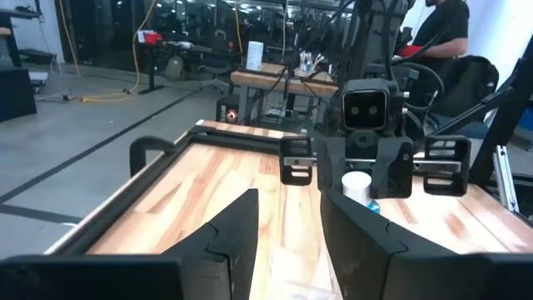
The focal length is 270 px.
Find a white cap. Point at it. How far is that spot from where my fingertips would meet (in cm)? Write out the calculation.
Where the fingertips would meet: at (293, 199), depth ≈ 11.0 cm
White cap: at (356, 179), depth ≈ 21.4 cm
Ahead = object depth − fingertip depth = 21.4 − 11.0 = 10.4 cm
Right of the fingertips ≈ 6.0 cm
Down from the fingertips ≈ 0.2 cm
Total distance = √(ahead² + right² + down²) = √(10.4² + 6.0² + 0.2²) = 12.0 cm
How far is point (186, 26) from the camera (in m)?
4.302
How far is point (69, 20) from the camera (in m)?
4.395
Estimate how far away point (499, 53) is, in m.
3.223
